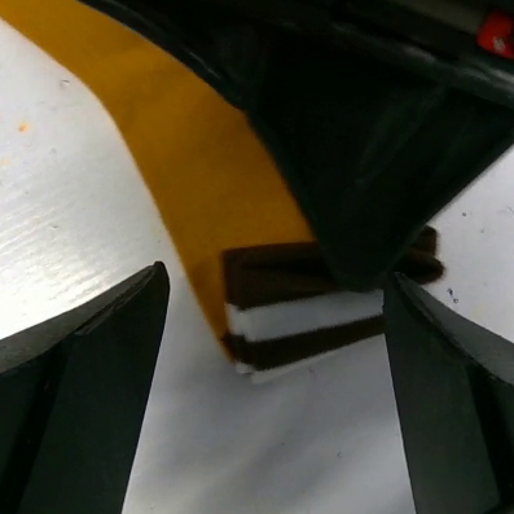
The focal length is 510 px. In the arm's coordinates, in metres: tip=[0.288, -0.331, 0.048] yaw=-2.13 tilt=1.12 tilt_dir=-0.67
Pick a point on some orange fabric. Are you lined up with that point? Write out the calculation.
Orange fabric: pixel (220, 192)
Spot straight below the gripper: (265, 286)
Offset right in the image ≈ -0.014 m
Offset up in the image ≈ 0.036 m
Image right, in the arm's axes = (cos(yaw), sin(yaw)) = (cos(-2.13), sin(-2.13)) = (-0.531, -0.848)
Image up, in the arm's axes = (-sin(yaw), cos(yaw)) = (0.848, -0.531)
Move = offset right × image right + offset up × image up = -0.014 × (-0.531, -0.848) + 0.036 × (0.848, -0.531) = (0.038, -0.007) m
New position = tip + move = (0.288, -0.331) + (0.038, -0.007) = (0.326, -0.338) m
Distance to move = √(0.038² + (-0.007)²) = 0.039 m
Lined up (within 0.02 m)? 0.039 ≥ 0.02, so no
